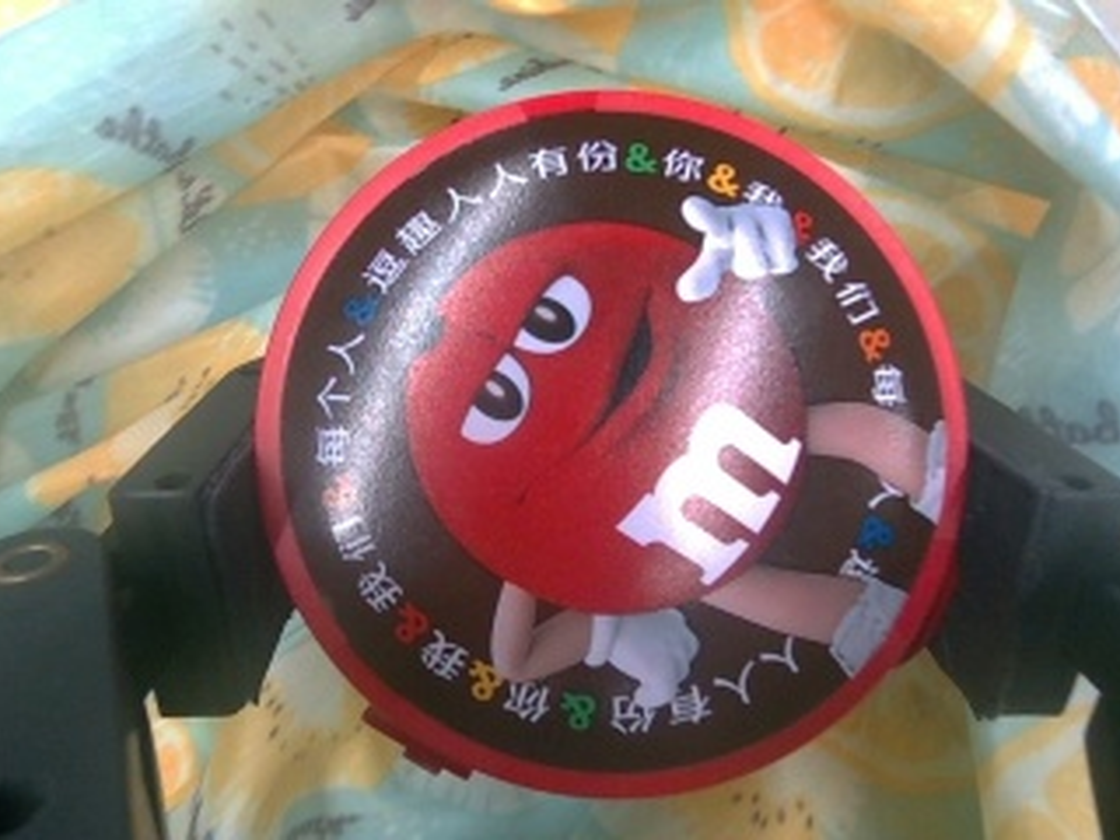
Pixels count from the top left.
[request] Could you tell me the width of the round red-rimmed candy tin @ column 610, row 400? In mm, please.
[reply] about 73 millimetres
